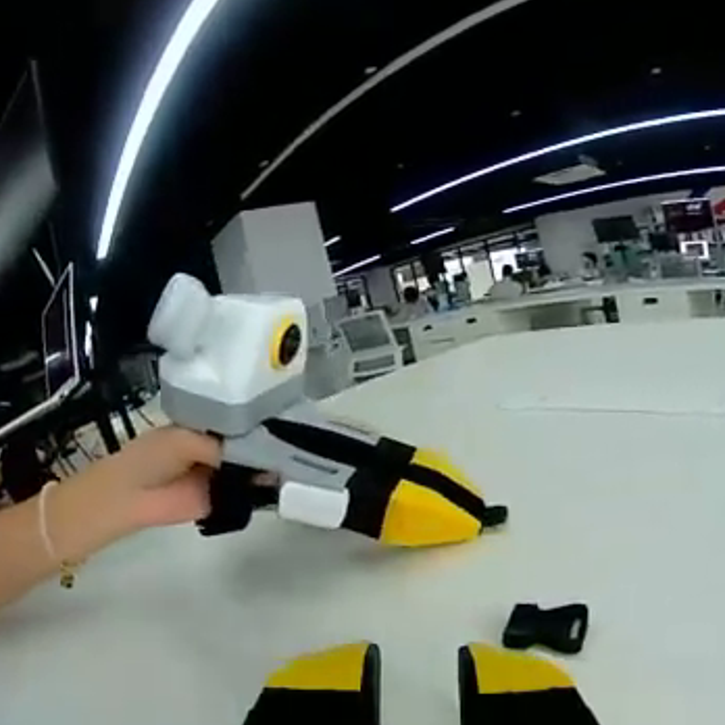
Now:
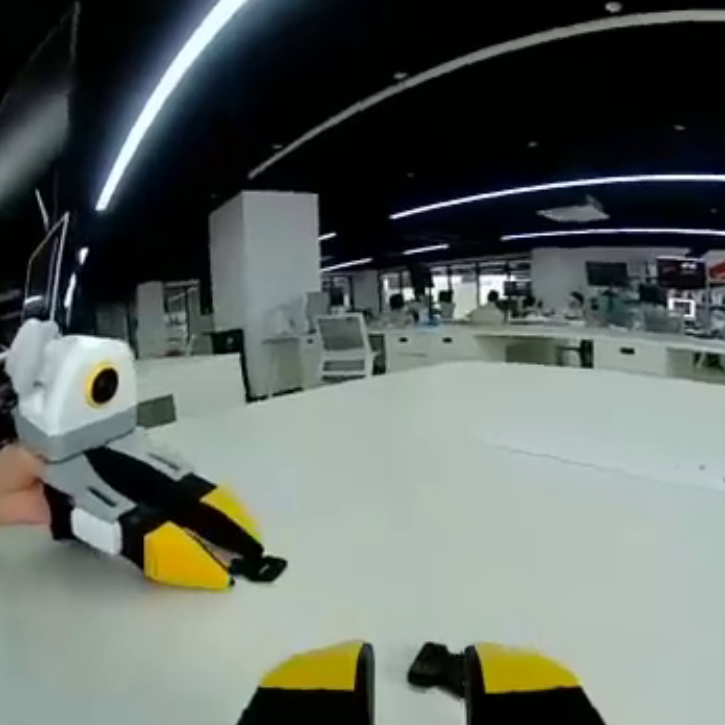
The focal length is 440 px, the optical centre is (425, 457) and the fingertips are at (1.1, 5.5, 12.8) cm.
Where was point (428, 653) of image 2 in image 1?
[519, 614]
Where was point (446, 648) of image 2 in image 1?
[538, 607]
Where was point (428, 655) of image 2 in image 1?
[519, 616]
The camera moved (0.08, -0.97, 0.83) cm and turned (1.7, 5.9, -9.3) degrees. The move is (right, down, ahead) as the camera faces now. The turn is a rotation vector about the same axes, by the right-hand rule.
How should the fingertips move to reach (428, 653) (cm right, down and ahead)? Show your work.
In image 1: (519, 614)
Lens distortion: too large to triangulate
Depth ≈ 15.1 cm
Right of the camera ≈ 0.1 cm
Down from the camera ≈ 7.2 cm
Offset = (right, down, depth) - fingertips = (0.1, 7.2, 15.1) - (1.1, 5.5, 12.8) = (-1.0, 1.7, 2.3) cm
If I closed now, would that point be between the fingertips? no
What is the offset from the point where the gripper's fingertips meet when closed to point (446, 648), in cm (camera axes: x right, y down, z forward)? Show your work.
In image 1: (538, 607)
Lens distortion: too large to triangulate
Depth ≈ 15.4 cm
Right of the camera ≈ 0.8 cm
Down from the camera ≈ 7.2 cm
Offset = (right, down, depth) - fingertips = (0.8, 7.2, 15.4) - (1.1, 5.5, 12.8) = (-0.3, 1.7, 2.6) cm
If I closed now, would that point be between the fingertips? no
